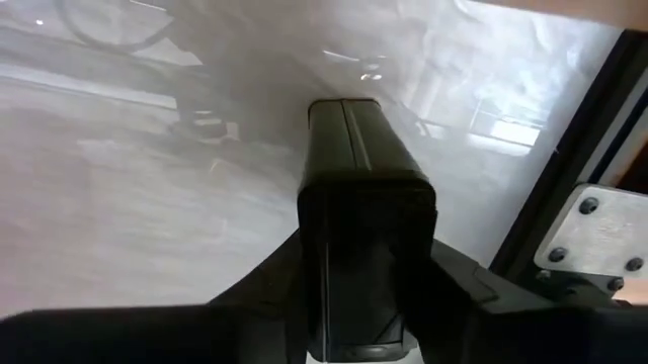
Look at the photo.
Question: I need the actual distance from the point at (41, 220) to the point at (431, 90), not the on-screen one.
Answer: 19.2 cm

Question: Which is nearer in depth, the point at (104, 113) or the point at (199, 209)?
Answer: the point at (104, 113)

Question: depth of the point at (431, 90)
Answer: 15.3 cm

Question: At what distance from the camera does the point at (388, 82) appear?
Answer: 14.8 cm

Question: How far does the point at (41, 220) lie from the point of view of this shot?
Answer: 15.1 cm

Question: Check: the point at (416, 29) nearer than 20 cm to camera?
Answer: yes

